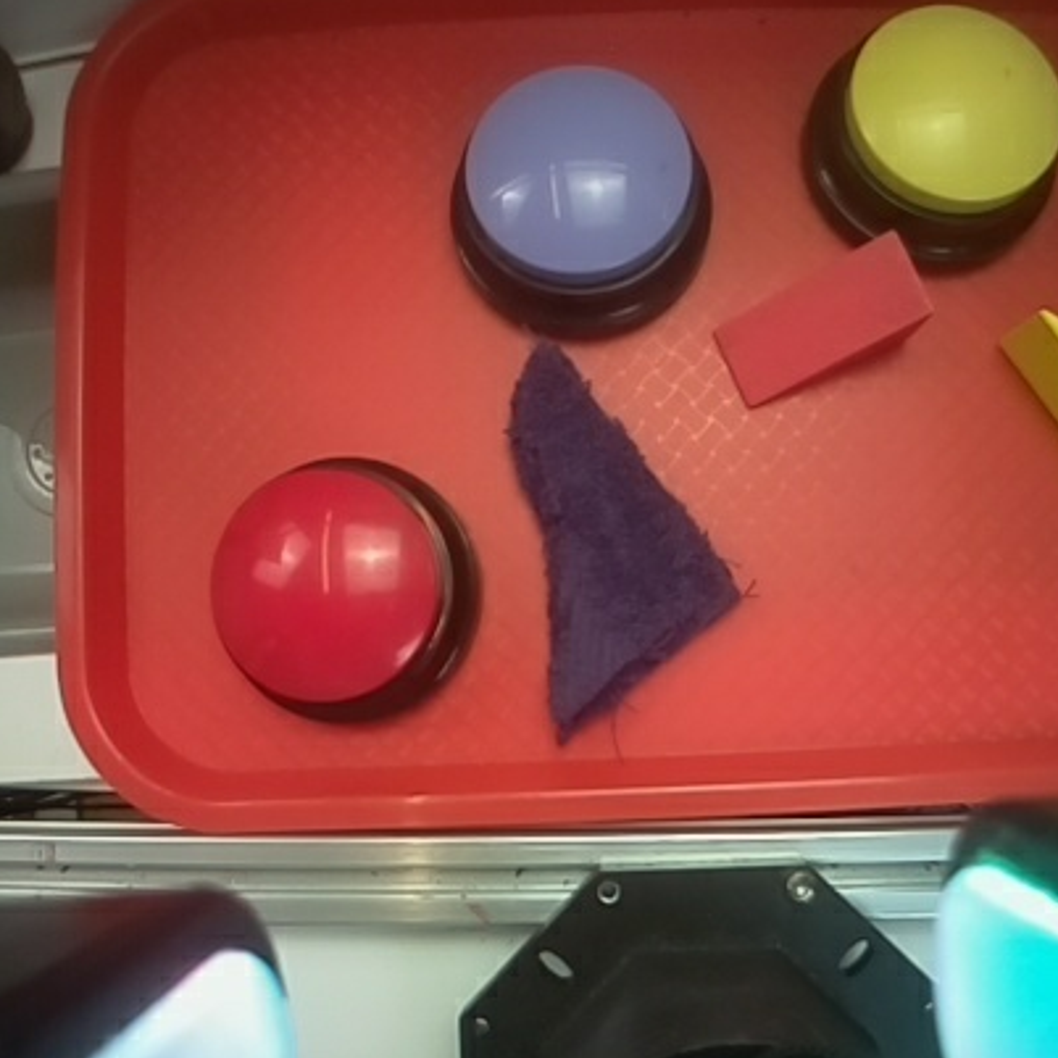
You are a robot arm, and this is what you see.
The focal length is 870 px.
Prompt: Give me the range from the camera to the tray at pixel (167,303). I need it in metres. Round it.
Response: The tray at pixel (167,303) sits about 0.29 m away.

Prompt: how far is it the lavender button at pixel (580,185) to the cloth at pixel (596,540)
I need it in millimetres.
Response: About 108 mm apart.

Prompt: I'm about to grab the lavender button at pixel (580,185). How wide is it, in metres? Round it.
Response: Probably around 0.07 m.

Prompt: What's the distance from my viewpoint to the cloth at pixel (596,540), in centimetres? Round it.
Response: The cloth at pixel (596,540) sits about 28 cm away.

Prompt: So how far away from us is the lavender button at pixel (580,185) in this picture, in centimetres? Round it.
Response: Maybe 26 cm.

